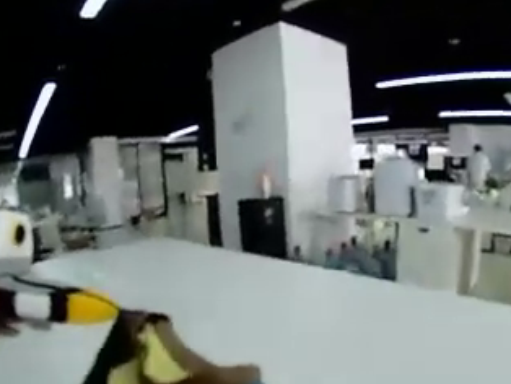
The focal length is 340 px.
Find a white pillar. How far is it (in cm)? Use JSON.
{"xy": [280, 78], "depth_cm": 274.1}
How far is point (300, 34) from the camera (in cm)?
275.7
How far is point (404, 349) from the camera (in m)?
0.611
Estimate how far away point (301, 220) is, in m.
3.040
